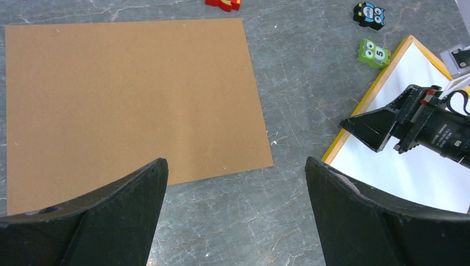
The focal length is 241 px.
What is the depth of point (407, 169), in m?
0.487
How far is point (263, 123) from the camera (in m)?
0.443
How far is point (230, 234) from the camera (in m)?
0.392
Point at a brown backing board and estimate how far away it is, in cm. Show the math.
Position in the image: (127, 94)
Endpoints: (6, 121), (253, 75)
Span in pixels = √((253 - 6)² + (121 - 75)²) = 251 px
True span ≈ 40.7 cm
Depth = focal length × true span / span in pixels = 241 × 40.7 / 251 = 39.1 cm
